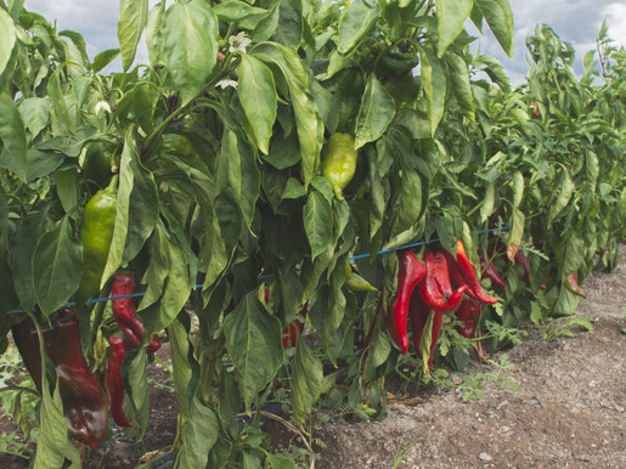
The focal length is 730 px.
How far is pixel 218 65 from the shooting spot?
1517 mm

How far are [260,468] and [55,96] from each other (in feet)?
3.86

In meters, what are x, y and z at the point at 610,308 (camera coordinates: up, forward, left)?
(-0.46, 4.69, -1.83)

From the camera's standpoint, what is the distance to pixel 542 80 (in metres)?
3.95

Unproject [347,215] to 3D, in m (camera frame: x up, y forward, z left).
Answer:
(0.05, 1.83, -0.08)

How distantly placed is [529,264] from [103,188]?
2.82m

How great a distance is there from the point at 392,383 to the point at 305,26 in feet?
6.86

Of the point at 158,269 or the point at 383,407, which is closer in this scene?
the point at 158,269

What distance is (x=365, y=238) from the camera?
2.16m

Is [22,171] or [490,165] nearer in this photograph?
[22,171]

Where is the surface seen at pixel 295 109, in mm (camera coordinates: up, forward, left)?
(244, 1438, 35)

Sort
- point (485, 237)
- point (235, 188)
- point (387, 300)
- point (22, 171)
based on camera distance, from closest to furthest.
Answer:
point (22, 171)
point (235, 188)
point (387, 300)
point (485, 237)

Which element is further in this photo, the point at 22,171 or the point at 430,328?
the point at 430,328

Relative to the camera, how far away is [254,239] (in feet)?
6.12

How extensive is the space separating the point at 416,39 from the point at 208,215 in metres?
0.76

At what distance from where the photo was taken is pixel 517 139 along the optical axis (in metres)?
3.24

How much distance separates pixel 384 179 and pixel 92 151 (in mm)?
912

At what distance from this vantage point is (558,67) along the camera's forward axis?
4.03 metres

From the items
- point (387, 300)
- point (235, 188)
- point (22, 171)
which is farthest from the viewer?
point (387, 300)

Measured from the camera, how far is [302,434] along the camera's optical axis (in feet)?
9.00

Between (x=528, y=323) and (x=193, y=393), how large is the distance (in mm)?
2860

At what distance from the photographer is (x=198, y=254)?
1.93 metres

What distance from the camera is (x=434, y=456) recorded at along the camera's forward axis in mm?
2726
